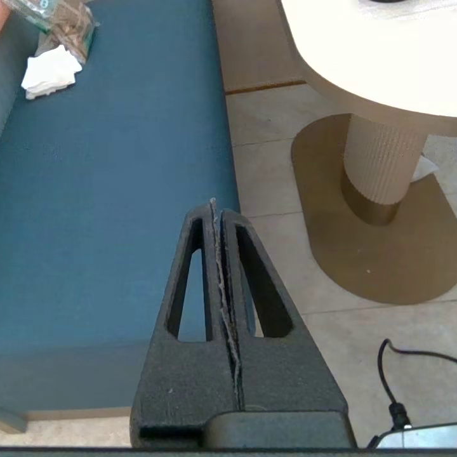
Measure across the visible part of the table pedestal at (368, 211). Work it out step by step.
Physical size ≈ 40.2 cm
Opposite edges: (308, 235), (438, 184)
Size in the image = √((438 − 308)² + (235 − 184)²) = 140 px
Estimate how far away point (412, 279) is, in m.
0.995
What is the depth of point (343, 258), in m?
1.059
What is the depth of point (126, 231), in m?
0.669
